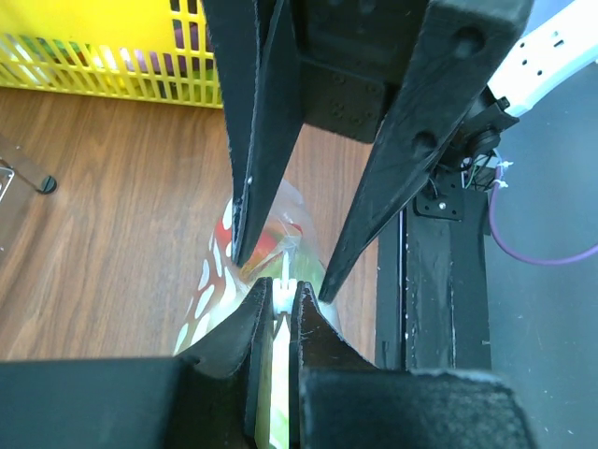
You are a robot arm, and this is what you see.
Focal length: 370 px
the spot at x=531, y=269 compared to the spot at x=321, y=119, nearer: spot at x=321, y=119
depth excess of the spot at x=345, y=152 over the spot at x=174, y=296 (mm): 103
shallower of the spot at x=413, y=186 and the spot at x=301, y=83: spot at x=413, y=186
